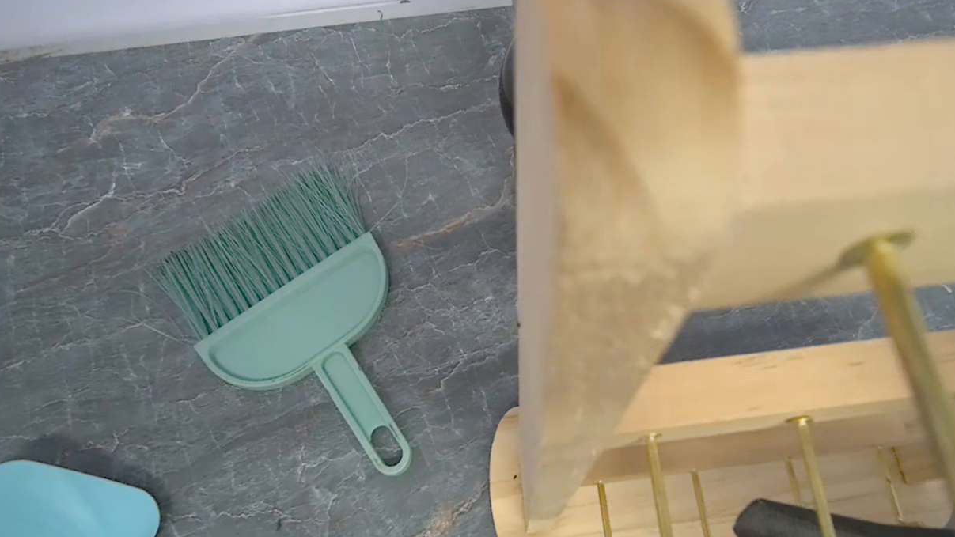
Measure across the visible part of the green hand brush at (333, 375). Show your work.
Real span ≈ 19.1 cm
Edges: (243, 215), (389, 474)
Apparent span = sqrt((389 - 243)^2 + (474 - 215)^2) = 297 px
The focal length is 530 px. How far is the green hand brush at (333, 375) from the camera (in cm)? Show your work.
Depth = focal length * real span / apparent span = 530 * 19.1 / 297 = 34.1 cm
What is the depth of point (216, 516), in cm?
29.3
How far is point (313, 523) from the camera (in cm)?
29.3
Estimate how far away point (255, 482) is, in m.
0.300
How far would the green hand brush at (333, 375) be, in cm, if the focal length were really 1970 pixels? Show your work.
Depth = focal length * real span / apparent span = 1970 * 19.1 / 297 = 126.7 cm
